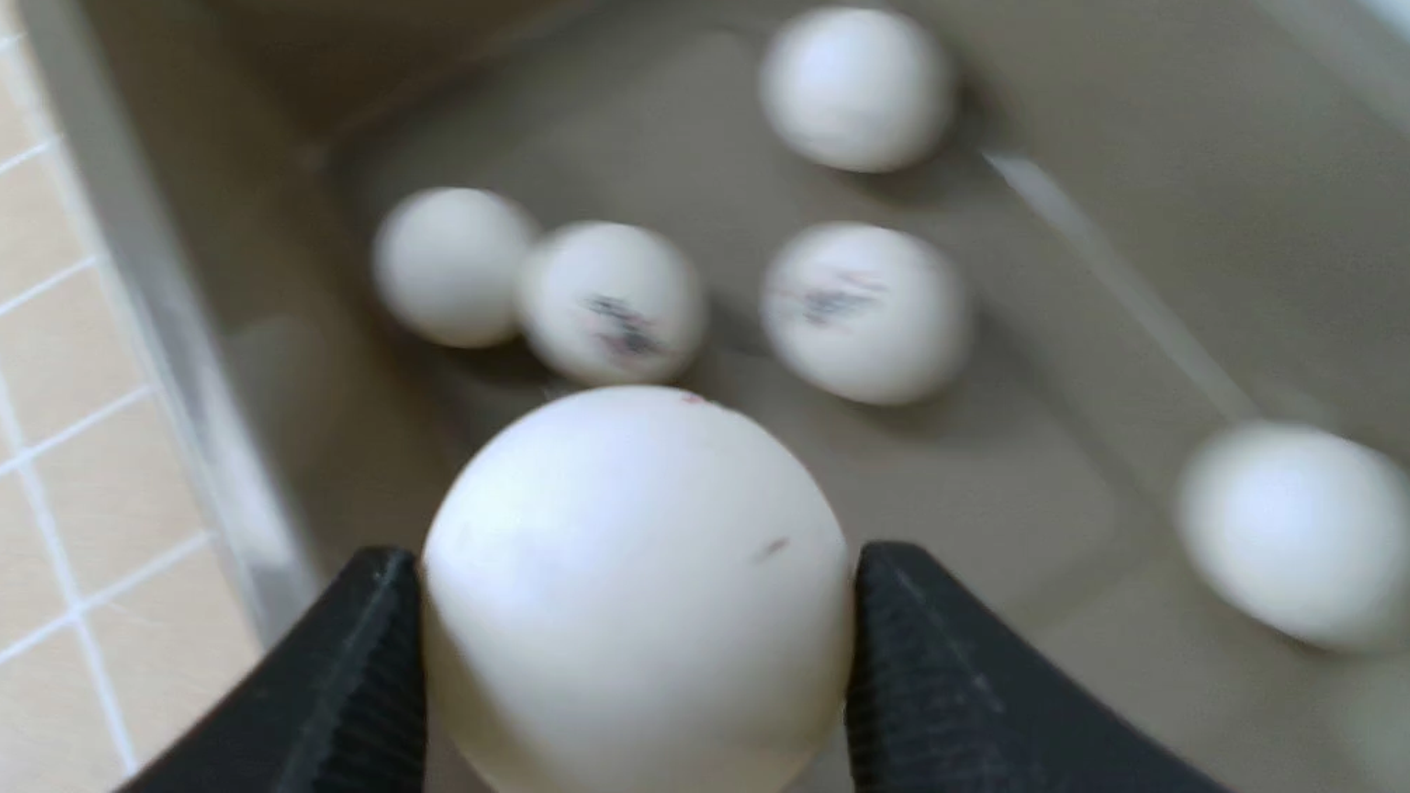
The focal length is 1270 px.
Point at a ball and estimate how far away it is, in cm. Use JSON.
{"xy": [639, 594], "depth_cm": 9.9}
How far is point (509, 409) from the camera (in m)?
0.32
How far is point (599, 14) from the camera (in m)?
0.37
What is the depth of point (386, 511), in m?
0.25
